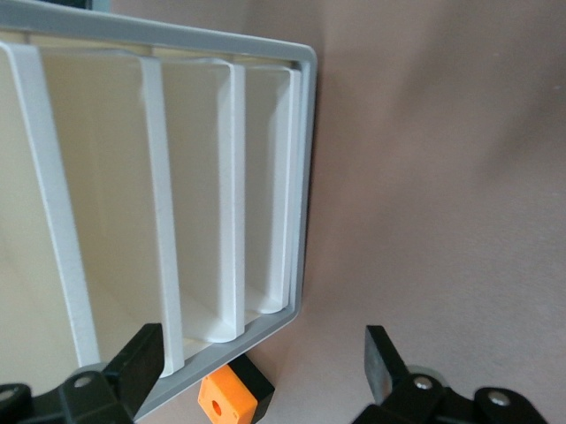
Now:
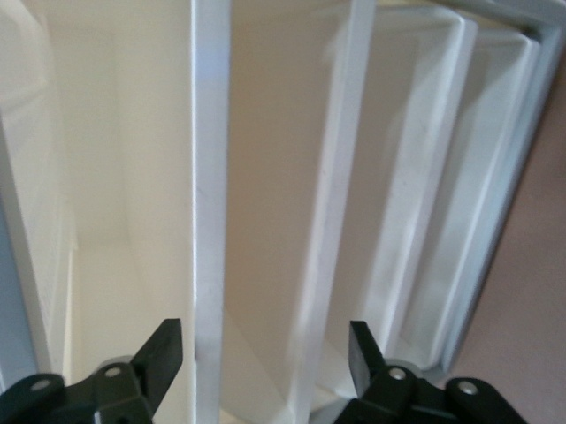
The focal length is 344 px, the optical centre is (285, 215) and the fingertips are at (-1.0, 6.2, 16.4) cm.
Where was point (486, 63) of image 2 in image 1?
[275, 84]
